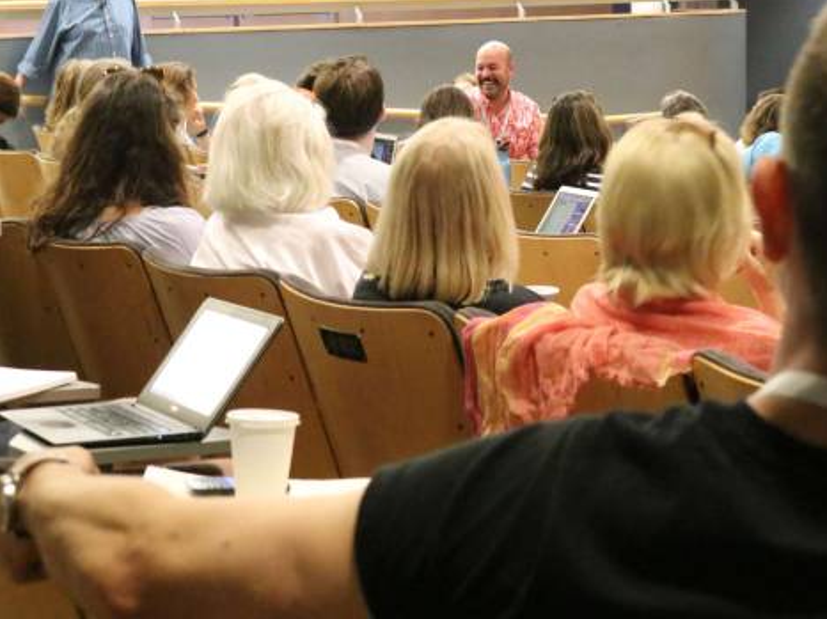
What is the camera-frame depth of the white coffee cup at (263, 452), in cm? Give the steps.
Opposite edges: (265, 408), (265, 496)
Actual size across the line of sight ≈ 11.8 cm
Size in pixels = 496 - 408 = 88 px
Focal length ≈ 1810 px
Distance = focal length · actual size / size in pixels = 1810 · 11.8 / 88 = 242.7 cm
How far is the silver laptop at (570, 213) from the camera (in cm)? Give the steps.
Opposite edges: (535, 232), (598, 192)
Actual size across the line of sight ≈ 23.0 cm
Size in pixels = √((598 - 535)² + (232 - 192)²) = 75 px
Distance = focal length · actual size / size in pixels = 1810 · 23.0 / 75 = 555.1 cm
